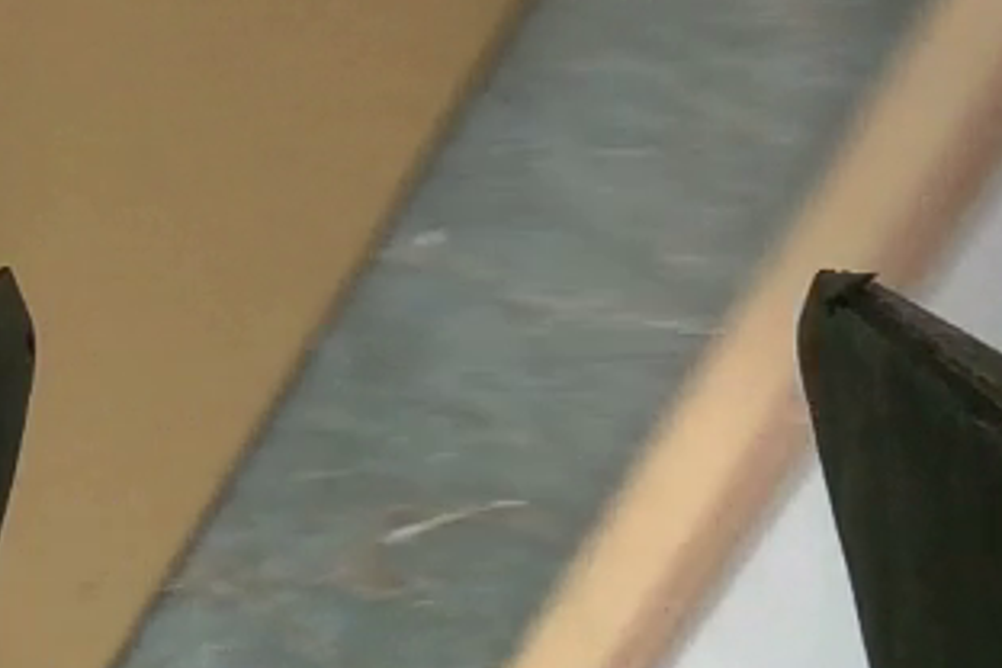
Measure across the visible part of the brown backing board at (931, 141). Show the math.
Physical size: about 2.3 cm
Opposite edges: (872, 102), (987, 178)
Size in the image = sqrt((987 - 872)^2 + (178 - 102)^2) = 138 px
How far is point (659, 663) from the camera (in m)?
0.27
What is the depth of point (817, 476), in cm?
25.1
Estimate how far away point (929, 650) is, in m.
0.11
